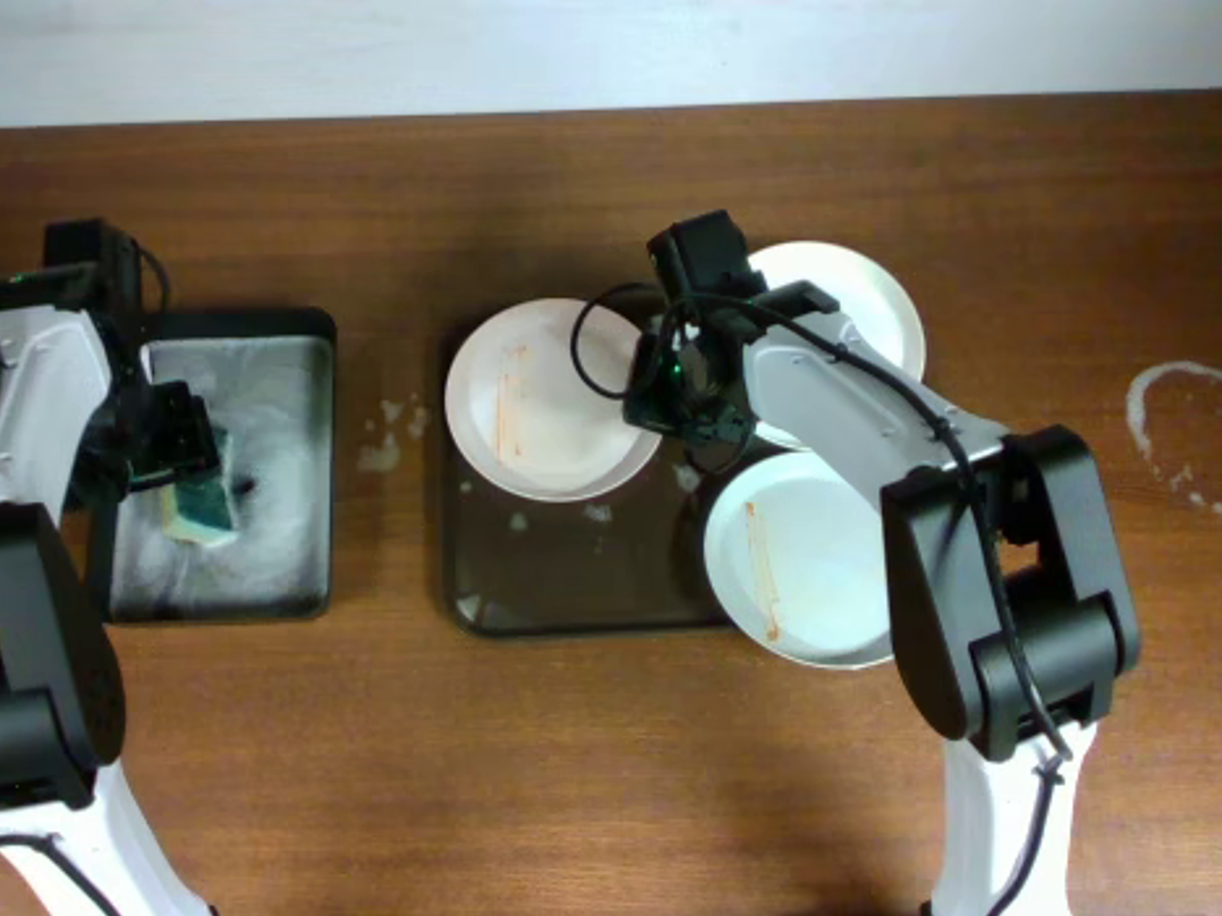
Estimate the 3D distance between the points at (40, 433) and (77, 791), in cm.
16.8
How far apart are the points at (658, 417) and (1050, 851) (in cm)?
39.5
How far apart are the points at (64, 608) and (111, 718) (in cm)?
6.5
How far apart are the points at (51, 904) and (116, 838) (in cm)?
4.8
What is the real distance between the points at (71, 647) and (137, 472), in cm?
33.2
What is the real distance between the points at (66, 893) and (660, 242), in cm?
52.1
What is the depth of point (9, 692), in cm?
50.8
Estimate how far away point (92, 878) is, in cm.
58.0
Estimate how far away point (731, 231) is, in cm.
77.2
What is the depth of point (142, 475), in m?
0.821
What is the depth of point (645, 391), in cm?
87.8
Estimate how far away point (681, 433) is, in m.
0.887
